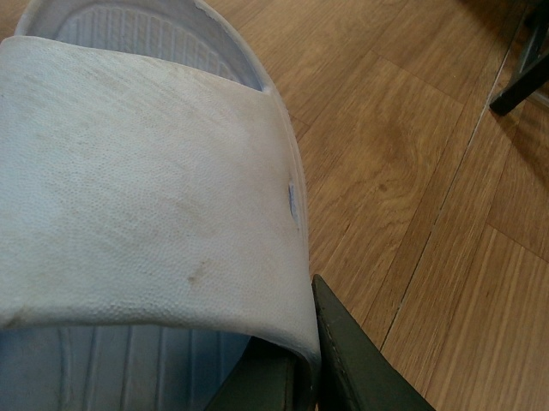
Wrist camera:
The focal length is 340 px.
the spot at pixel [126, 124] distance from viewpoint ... 6.8 cm
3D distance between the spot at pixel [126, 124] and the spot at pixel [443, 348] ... 23.8 cm
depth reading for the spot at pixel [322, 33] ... 34.6 cm
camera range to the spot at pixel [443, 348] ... 22.5 cm
